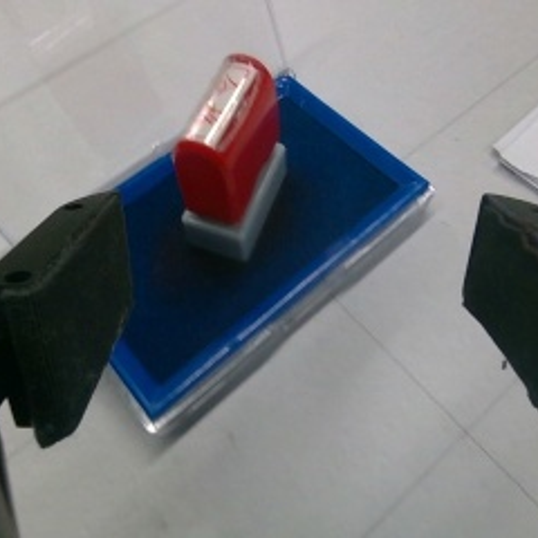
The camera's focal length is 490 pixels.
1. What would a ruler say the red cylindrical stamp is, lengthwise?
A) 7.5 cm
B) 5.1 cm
B
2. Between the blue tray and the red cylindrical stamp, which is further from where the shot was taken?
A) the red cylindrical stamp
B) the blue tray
B
